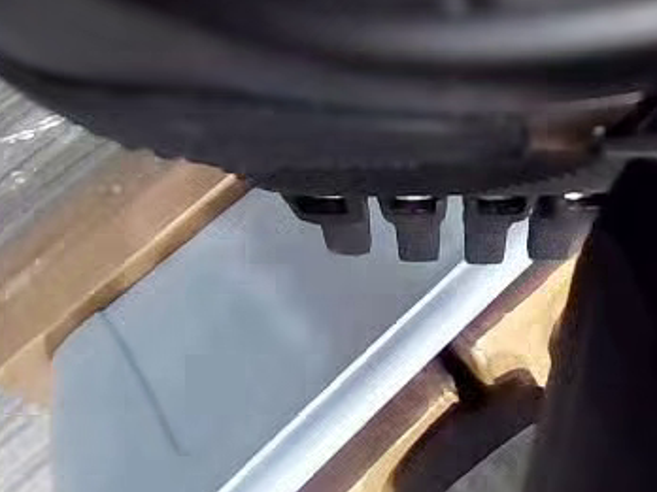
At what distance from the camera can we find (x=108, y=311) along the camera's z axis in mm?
567

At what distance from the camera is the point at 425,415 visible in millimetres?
343

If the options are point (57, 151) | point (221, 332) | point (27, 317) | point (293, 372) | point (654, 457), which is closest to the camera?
point (654, 457)

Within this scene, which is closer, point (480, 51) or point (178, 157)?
point (480, 51)

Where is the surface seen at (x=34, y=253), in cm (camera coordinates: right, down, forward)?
(-29.6, 1.2, 67.1)

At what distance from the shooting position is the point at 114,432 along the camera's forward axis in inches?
17.37

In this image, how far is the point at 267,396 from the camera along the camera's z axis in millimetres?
366

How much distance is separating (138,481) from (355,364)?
0.548ft

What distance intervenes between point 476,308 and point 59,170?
1.924 ft

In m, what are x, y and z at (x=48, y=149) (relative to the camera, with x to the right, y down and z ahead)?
(-0.308, -0.105, 0.741)

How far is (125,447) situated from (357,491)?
171 millimetres

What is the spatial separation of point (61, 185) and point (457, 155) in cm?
72.8

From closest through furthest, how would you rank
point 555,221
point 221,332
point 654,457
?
point 654,457
point 555,221
point 221,332

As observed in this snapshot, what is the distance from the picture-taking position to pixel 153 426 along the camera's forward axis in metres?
0.42

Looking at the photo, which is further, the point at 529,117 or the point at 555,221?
the point at 555,221

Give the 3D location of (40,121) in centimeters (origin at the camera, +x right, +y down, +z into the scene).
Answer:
(-30.7, -13.3, 72.4)

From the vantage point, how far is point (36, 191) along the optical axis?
29.33 inches

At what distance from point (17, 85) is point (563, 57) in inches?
2.17

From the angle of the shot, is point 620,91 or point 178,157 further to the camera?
point 178,157

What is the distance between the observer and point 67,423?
0.49 metres

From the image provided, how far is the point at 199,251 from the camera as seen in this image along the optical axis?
54.4cm

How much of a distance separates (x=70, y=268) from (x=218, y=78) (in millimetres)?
620

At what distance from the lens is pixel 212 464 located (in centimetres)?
35.7
